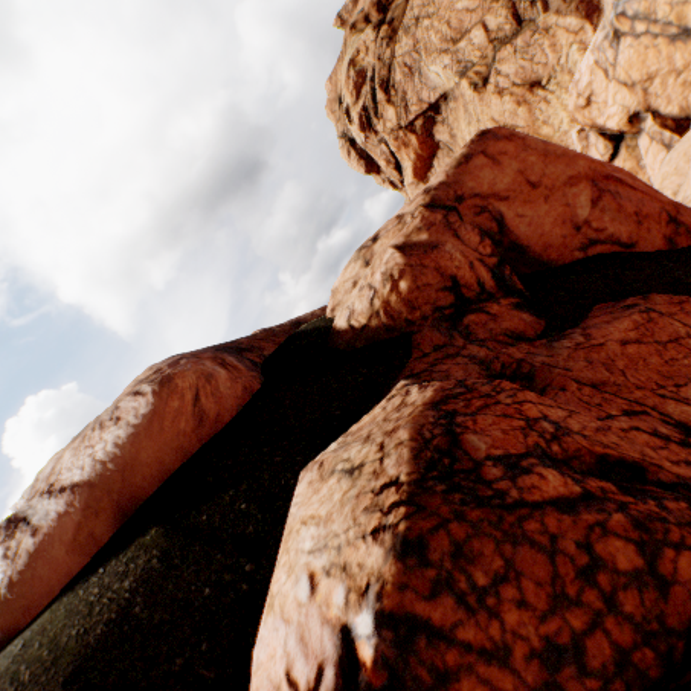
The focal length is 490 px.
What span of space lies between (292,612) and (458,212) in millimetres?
6727

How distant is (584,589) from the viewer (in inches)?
98.6

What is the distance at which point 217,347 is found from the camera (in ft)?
31.1

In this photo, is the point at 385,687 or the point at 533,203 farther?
the point at 533,203

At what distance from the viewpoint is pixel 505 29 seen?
31.9 meters

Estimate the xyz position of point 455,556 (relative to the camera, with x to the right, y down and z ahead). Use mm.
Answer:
(607, 1174, 2618)

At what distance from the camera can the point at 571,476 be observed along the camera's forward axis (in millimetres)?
3012

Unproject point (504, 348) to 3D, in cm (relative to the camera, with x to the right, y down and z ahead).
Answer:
(194, 7, 601)

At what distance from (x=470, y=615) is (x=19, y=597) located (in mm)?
5238

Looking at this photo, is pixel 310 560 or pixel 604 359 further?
pixel 604 359

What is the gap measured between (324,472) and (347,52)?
45.4 metres

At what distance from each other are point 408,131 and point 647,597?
4007 cm

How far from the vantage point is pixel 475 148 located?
30.5 ft

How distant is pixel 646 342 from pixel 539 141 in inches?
210

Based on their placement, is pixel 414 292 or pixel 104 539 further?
pixel 414 292

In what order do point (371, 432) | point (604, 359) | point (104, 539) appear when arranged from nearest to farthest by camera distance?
1. point (371, 432)
2. point (604, 359)
3. point (104, 539)

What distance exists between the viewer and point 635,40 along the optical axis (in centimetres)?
2197

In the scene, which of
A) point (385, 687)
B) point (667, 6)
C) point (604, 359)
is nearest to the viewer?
point (385, 687)

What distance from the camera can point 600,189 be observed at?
8.47m

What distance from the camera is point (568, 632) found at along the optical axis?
2.42 m

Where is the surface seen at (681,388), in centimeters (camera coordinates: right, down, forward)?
(334, 45, 489)

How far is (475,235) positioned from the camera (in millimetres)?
7595

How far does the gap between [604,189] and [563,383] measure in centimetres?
511
